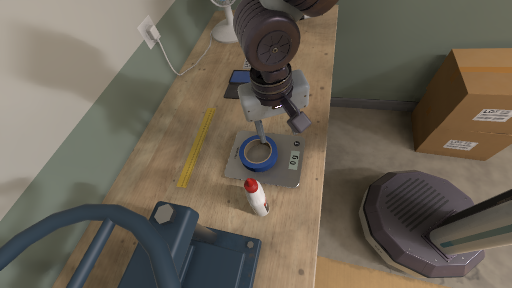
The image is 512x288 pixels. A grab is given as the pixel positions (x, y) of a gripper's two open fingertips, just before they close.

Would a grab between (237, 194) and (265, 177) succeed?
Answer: Yes

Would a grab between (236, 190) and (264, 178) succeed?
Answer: Yes

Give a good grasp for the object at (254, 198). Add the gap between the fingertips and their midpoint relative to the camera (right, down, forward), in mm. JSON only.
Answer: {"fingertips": [[236, 195], [266, 177]], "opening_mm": 73, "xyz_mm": [-9, 91, 466]}

